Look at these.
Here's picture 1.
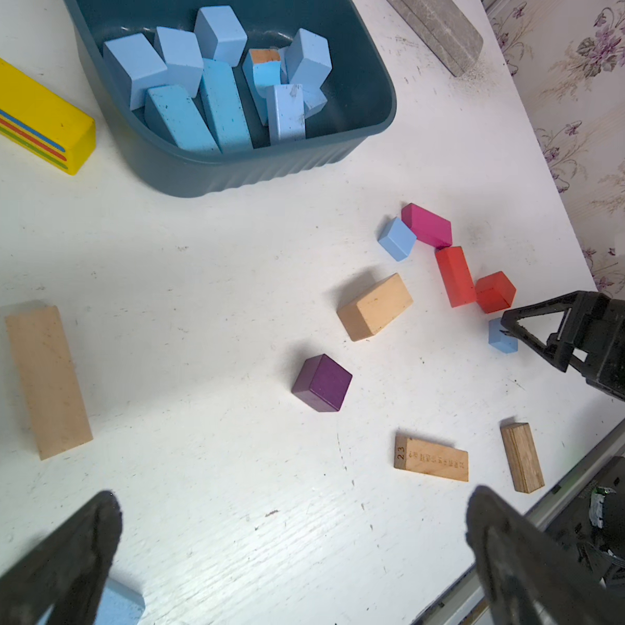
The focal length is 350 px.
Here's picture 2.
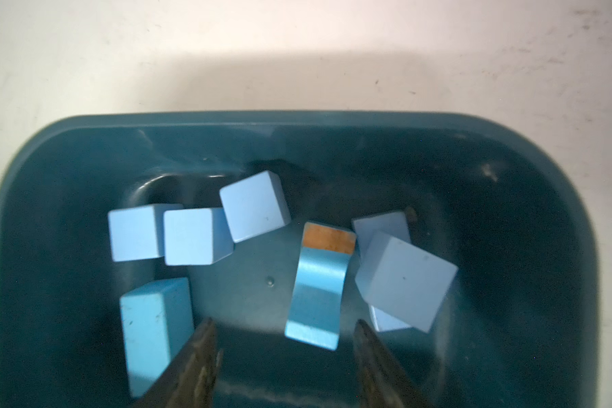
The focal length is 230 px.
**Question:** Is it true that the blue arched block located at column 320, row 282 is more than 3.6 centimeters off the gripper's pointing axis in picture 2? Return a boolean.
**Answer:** false

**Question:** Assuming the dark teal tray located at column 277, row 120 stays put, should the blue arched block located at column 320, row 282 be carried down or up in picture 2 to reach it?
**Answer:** up

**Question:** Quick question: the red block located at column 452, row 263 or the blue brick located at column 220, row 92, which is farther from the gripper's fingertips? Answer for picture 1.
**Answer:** the red block

